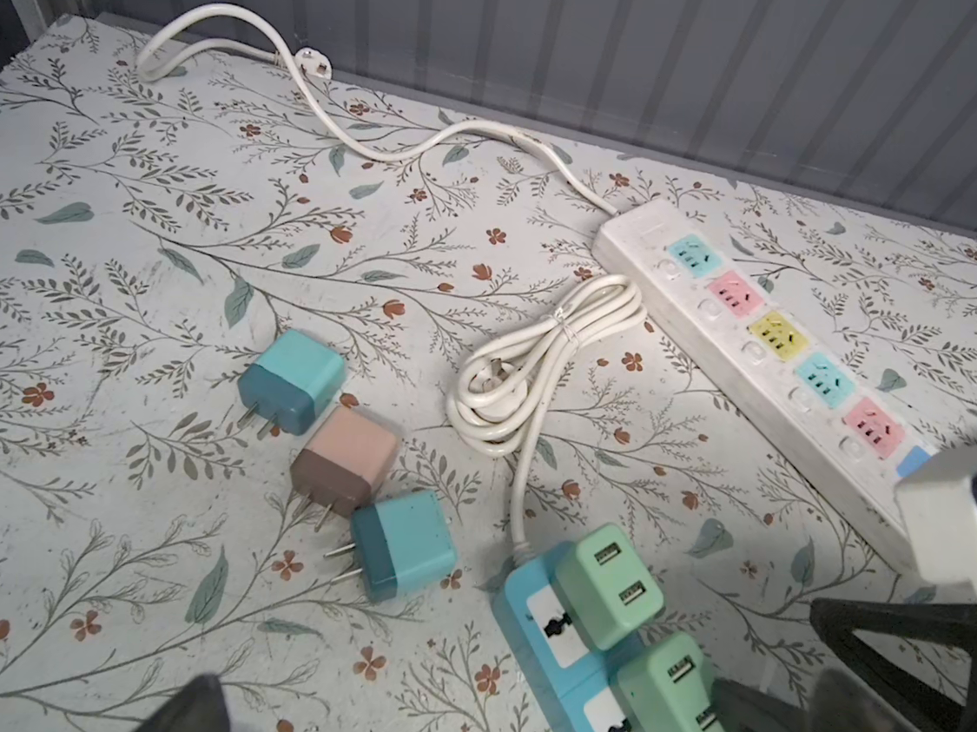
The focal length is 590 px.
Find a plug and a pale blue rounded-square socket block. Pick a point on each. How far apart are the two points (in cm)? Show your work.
Plug: pixel (663, 685), depth ≈ 23.2 cm
Pale blue rounded-square socket block: pixel (293, 381), depth ≈ 32.6 cm
Offset across the image ≈ 21.4 cm
Depth offset = 32.6 - 23.2 = 9.4 cm
Straight-line distance = sqrt(offset across the image^2 + depth offset^2) = sqrt(21.4^2 + 9.4^2) = 23.4 cm
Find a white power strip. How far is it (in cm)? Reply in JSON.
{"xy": [854, 446], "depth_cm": 37.8}
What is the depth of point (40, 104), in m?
0.44
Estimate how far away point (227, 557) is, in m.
0.30
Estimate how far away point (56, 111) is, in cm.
43.7
